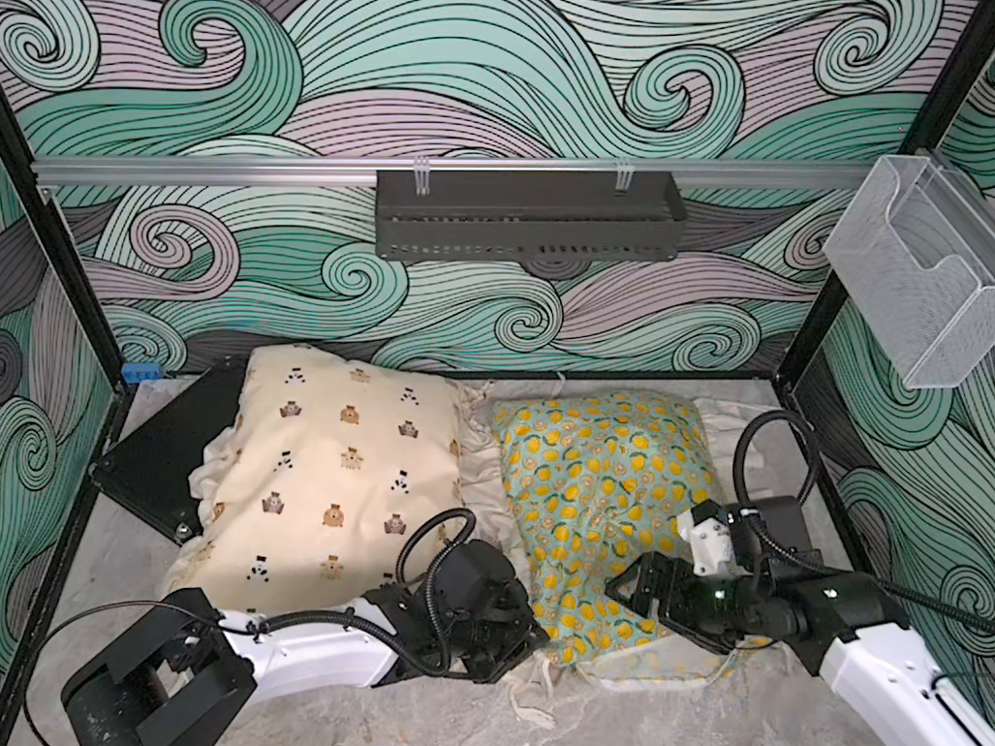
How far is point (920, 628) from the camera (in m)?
0.957
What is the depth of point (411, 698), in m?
0.878
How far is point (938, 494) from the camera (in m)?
0.931
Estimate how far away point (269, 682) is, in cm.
49.3
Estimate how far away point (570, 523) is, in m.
0.925
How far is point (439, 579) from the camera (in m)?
0.683
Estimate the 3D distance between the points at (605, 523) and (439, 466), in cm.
24.0
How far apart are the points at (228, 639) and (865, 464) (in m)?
1.008
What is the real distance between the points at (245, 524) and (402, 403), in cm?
28.7
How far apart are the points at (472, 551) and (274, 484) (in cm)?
33.2
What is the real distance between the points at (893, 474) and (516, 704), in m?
0.646
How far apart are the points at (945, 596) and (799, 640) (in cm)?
52.4
